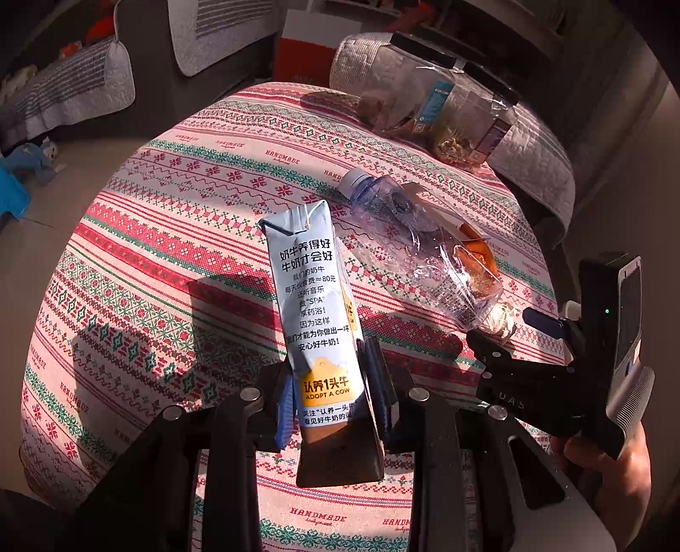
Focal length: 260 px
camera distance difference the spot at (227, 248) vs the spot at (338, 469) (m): 0.125
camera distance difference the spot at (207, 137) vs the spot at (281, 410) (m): 0.186
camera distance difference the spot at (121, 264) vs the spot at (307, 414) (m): 0.081
